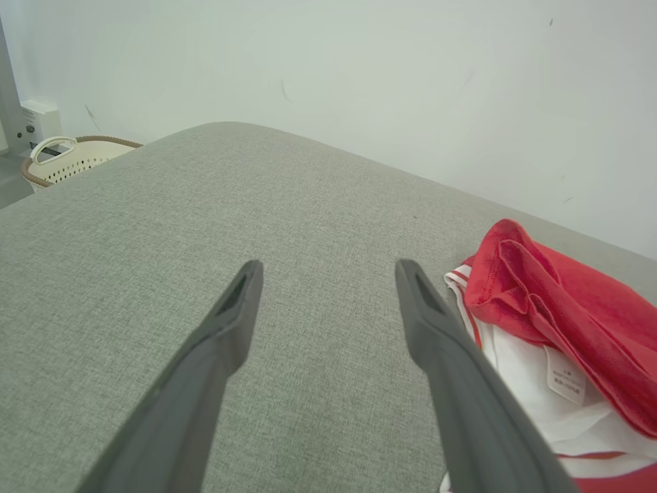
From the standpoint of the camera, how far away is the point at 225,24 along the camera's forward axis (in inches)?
22.68

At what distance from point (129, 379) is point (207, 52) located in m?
0.625

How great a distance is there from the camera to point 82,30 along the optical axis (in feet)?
2.036

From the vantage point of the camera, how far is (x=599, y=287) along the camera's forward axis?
217 millimetres

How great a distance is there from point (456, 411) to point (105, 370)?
167mm

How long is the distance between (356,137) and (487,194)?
0.266 metres

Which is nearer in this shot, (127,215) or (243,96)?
(127,215)

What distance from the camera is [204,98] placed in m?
0.640

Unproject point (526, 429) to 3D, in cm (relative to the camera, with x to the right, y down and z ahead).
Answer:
(3.6, 3.3, 5.7)

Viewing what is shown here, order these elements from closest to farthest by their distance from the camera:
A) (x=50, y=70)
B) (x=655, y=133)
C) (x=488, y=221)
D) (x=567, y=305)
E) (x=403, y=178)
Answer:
(x=567, y=305) → (x=488, y=221) → (x=403, y=178) → (x=655, y=133) → (x=50, y=70)

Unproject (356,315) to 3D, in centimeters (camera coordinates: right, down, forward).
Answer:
(1.8, 4.4, 21.1)

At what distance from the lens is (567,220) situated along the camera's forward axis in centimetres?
60.3

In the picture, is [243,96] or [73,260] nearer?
[73,260]

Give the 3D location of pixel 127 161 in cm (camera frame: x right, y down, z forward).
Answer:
(-19.6, -8.3, 31.8)

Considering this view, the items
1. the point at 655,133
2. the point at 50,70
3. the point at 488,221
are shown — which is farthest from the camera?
the point at 50,70

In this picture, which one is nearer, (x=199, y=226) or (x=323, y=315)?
(x=323, y=315)

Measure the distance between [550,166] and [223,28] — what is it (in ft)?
2.037

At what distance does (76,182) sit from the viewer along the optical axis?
0.277 meters

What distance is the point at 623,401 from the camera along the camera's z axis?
0.507ft

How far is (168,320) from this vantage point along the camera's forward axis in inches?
7.13

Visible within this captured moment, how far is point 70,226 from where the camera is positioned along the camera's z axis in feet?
0.733

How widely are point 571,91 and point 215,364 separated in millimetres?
666

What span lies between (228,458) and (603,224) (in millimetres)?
725
